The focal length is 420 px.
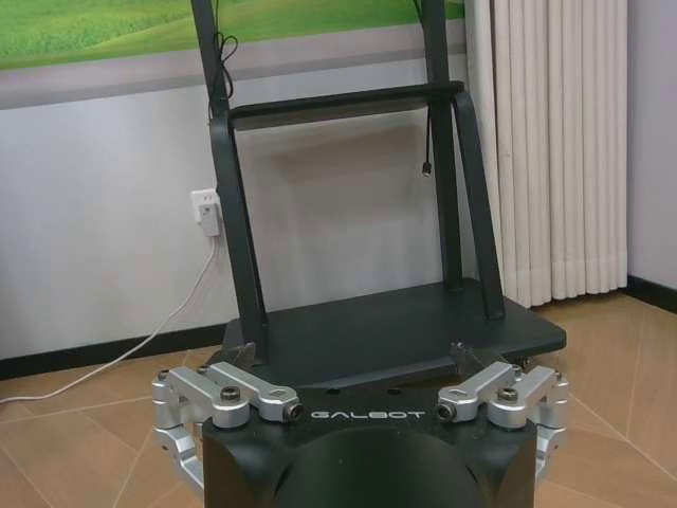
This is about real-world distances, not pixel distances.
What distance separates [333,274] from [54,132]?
0.789m

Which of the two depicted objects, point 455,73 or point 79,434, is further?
point 455,73

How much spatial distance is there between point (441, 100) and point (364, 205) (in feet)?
1.122

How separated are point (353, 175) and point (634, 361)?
760mm

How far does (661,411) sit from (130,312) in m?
1.193

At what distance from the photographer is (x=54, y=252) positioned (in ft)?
3.504

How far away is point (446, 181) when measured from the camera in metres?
1.024

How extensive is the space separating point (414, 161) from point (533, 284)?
1.479 feet

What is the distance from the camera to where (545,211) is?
1.042m

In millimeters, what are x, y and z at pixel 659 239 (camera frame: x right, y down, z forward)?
(809, -41, 1013)

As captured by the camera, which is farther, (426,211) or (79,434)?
(426,211)

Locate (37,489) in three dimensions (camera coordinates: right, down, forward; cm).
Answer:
(-49.8, 39.3, 69.1)

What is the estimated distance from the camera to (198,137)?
3.437 feet

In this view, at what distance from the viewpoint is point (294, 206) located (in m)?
1.114

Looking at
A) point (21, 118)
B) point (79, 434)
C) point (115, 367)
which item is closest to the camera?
point (79, 434)

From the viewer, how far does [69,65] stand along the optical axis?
97.7 cm

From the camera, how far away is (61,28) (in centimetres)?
95.9

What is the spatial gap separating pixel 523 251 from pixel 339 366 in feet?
1.912

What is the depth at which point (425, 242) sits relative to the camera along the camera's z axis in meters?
1.180

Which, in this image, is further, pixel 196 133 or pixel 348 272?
pixel 348 272

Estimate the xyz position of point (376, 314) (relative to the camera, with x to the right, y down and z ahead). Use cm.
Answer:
(10.4, 14.2, 100.8)

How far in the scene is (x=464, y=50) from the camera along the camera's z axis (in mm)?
1073

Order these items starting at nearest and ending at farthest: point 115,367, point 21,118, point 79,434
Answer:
point 79,434
point 21,118
point 115,367
